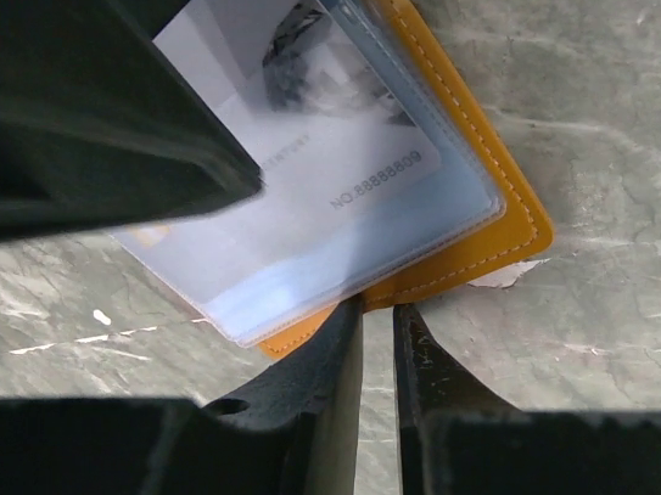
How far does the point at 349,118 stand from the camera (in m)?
0.111

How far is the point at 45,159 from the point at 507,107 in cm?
8.4

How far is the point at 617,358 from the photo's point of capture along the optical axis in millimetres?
137

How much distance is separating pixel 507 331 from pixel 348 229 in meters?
0.057

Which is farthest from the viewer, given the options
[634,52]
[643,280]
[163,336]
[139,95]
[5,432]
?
[163,336]

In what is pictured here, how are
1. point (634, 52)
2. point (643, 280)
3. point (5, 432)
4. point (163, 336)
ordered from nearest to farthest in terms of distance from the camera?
1. point (5, 432)
2. point (634, 52)
3. point (643, 280)
4. point (163, 336)

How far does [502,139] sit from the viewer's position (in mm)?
113

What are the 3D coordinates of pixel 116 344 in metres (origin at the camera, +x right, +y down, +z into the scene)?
(-0.078, 0.036, 0.206)

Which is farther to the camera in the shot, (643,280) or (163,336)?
(163,336)

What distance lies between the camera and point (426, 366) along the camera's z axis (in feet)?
0.299

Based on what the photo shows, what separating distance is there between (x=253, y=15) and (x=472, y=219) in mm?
61

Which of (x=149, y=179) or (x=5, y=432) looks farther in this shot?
(x=149, y=179)

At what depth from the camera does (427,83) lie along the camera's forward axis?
4.09 inches

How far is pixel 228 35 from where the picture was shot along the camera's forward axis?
4.12 inches

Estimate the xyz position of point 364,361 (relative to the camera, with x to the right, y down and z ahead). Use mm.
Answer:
(12, 37, 170)

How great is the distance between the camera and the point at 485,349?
151 mm

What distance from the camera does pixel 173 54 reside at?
0.362 ft

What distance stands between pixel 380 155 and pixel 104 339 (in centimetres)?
14.4

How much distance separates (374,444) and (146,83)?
0.165 m

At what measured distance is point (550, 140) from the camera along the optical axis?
10.9cm

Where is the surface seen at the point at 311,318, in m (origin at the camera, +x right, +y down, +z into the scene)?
(-0.005, 0.020, 0.150)

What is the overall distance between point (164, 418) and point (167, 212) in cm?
6.0

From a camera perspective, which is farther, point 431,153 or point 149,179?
point 431,153
